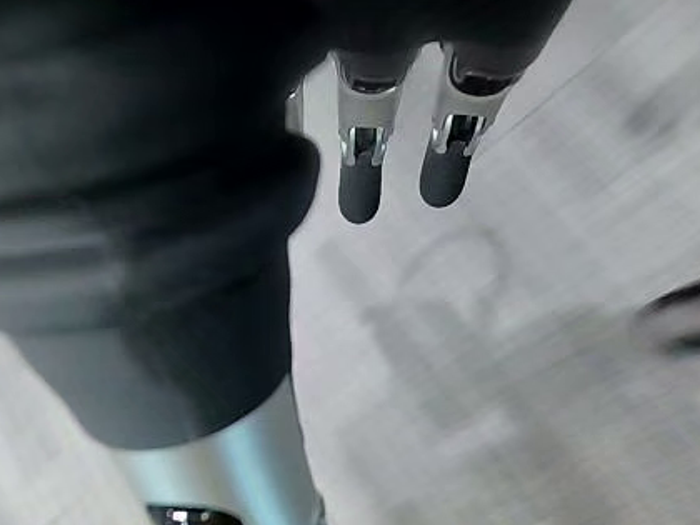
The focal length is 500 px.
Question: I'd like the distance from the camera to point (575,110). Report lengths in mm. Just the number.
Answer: 517

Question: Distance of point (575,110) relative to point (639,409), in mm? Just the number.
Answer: 296

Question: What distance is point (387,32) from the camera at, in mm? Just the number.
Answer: 62

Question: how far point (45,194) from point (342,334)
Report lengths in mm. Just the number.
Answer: 580

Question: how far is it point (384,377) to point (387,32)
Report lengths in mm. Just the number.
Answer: 561

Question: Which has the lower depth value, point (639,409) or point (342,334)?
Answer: point (639,409)

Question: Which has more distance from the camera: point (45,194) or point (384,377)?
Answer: point (384,377)

